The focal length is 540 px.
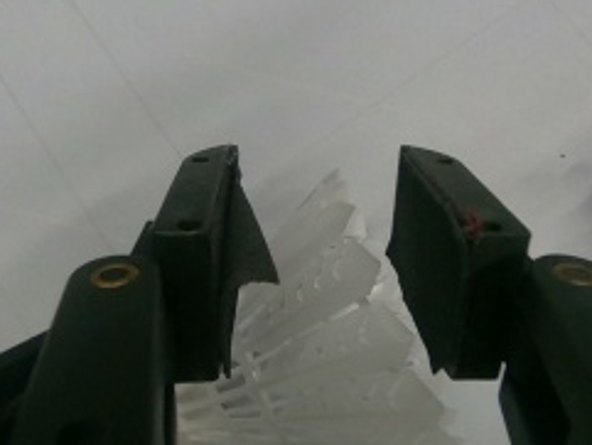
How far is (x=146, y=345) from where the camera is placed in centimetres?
6.4

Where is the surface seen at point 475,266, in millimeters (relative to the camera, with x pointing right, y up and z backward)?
(27, -7, -80)

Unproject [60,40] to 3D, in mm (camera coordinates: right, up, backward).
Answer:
(-72, 55, -161)

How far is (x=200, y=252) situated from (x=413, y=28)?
118mm

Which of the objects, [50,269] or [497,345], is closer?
[497,345]

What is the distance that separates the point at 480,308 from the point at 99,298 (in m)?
0.056

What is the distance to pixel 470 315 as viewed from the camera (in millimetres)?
82

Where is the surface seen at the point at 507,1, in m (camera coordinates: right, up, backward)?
(0.066, 0.069, -0.167)

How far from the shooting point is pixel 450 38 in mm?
164

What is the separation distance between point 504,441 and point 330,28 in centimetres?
12.7

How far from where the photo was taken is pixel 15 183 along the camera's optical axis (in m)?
0.152

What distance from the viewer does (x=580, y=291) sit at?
74mm

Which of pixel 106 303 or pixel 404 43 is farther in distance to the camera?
pixel 404 43

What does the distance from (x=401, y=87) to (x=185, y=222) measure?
0.328 ft

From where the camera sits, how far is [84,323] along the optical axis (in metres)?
0.068

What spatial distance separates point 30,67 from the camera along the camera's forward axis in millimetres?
159

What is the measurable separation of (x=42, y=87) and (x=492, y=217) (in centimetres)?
13.6

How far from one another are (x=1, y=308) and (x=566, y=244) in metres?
0.158

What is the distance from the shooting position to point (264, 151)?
155 millimetres

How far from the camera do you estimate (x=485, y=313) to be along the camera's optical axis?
82 millimetres

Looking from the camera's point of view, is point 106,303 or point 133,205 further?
point 133,205
